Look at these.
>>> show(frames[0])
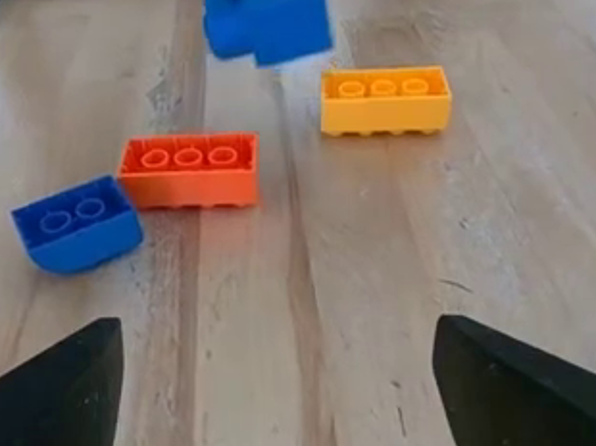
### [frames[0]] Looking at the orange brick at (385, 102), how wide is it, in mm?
Probably around 36 mm.

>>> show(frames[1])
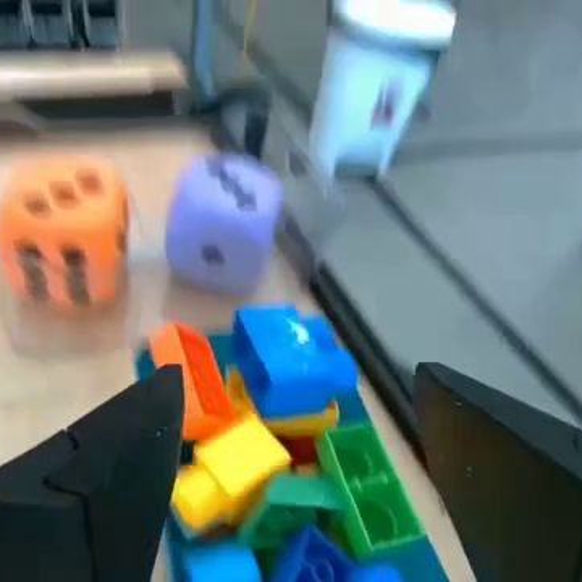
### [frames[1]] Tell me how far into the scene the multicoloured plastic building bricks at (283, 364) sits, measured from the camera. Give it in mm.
277 mm, roughly.

